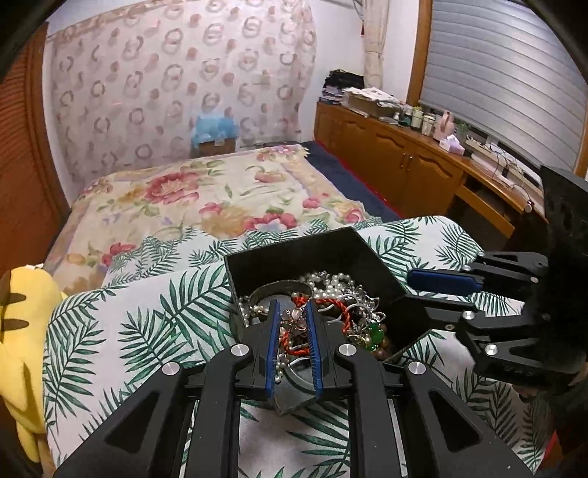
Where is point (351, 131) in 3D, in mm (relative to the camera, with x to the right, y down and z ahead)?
(468, -969, 1616)

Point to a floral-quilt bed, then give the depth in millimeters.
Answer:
[220, 194], 884 millimeters

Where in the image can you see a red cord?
(339, 305)

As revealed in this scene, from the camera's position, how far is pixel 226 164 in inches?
42.51

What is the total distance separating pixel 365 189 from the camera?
99.4 cm

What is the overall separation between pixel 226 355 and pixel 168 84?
77.67 inches

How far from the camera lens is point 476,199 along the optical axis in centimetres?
89.7

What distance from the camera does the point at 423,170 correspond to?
1.157 metres

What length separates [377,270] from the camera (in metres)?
0.196

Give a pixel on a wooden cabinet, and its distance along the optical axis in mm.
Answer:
(404, 154), 1254 mm

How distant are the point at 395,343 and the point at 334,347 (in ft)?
0.411

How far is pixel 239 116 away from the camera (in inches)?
65.70

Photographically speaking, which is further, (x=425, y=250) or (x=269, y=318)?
(x=425, y=250)

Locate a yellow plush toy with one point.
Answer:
(22, 316)

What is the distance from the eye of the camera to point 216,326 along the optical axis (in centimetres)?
19.2

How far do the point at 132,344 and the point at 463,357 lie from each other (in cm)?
34.4

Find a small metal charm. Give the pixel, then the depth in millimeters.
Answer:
(294,318), 178 millimeters

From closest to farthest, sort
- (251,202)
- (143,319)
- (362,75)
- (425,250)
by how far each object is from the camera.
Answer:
1. (143,319)
2. (425,250)
3. (251,202)
4. (362,75)

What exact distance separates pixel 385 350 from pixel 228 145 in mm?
1788

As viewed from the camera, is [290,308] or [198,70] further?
[198,70]

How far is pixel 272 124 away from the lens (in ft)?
5.955

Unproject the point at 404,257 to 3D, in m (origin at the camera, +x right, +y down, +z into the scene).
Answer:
(0.151, 0.009, 0.280)

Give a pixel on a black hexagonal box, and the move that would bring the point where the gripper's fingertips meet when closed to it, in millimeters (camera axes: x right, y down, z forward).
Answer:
[294, 253], offset (1, -32, 76)
